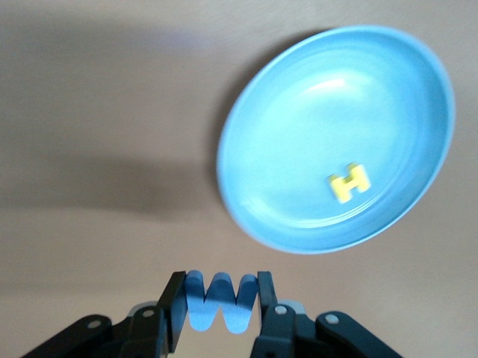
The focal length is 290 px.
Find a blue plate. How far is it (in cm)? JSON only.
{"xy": [299, 224], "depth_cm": 28.1}
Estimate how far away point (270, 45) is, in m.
0.210
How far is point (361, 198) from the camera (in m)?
0.281
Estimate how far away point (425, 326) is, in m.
0.415
